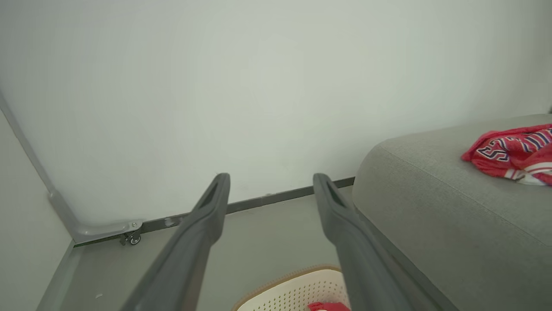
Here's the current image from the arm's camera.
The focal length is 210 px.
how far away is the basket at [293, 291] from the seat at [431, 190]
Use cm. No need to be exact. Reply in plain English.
Looks like 40 cm.
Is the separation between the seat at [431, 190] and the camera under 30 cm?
no
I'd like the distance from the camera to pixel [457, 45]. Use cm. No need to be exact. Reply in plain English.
Approximately 82 cm.
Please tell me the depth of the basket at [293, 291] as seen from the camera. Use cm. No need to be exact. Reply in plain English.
48 cm from the camera.
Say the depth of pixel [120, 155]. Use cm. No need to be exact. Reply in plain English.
The camera is 64 cm from pixel [120, 155].
